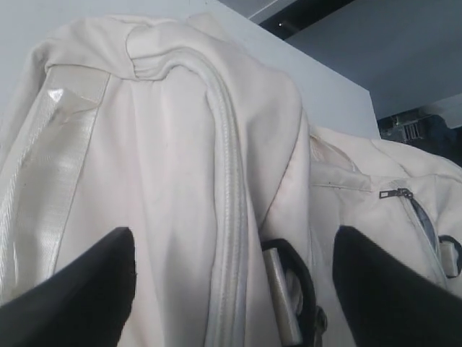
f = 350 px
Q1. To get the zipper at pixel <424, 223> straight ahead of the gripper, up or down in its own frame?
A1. It's down.

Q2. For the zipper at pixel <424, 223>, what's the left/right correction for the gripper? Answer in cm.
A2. Approximately 21.1 cm to the right.

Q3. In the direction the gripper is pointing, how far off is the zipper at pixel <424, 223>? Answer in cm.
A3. Looks like 24.2 cm.

